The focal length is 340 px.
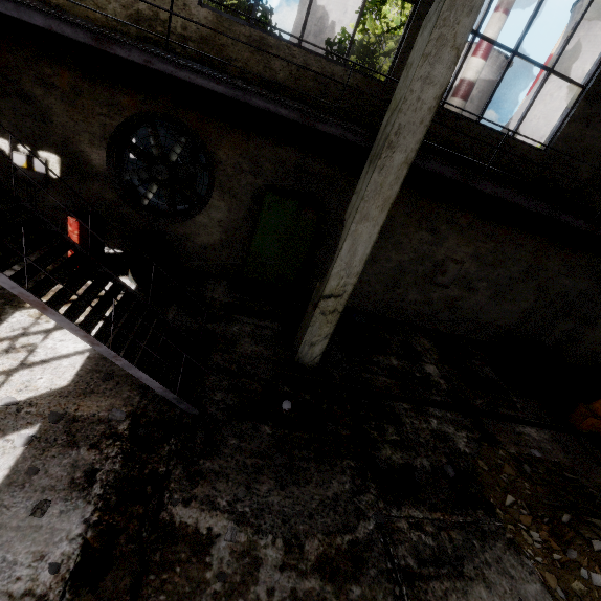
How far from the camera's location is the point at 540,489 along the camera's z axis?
216 inches

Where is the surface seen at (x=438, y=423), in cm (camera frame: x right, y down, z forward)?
(257, 231, 628)

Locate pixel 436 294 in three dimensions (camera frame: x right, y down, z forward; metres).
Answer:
(3.76, -0.14, 9.47)

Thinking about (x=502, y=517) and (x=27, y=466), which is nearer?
(x=27, y=466)

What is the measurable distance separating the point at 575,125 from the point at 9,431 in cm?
1140

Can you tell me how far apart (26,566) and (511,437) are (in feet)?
25.1

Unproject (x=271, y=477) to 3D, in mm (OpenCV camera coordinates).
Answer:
(-371, 2267, 4194)

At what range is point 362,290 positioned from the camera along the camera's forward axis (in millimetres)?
9149

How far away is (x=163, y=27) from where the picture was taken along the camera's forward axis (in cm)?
604

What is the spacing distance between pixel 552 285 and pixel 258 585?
10478 millimetres

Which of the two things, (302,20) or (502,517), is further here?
(302,20)

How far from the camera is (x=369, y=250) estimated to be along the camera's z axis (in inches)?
209

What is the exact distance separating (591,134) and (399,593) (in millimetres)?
9682

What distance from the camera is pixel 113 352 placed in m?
3.98

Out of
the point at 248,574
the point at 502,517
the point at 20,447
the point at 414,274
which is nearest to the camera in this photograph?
the point at 248,574

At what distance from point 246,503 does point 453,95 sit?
92711mm

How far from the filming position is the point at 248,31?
6.21 m

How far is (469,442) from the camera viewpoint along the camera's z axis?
239 inches

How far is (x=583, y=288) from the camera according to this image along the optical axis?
9900 mm

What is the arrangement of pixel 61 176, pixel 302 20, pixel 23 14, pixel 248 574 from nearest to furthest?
1. pixel 248 574
2. pixel 23 14
3. pixel 61 176
4. pixel 302 20

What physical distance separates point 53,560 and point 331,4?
7937 centimetres

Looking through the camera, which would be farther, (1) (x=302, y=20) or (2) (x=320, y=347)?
(1) (x=302, y=20)

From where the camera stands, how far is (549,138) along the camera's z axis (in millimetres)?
7856
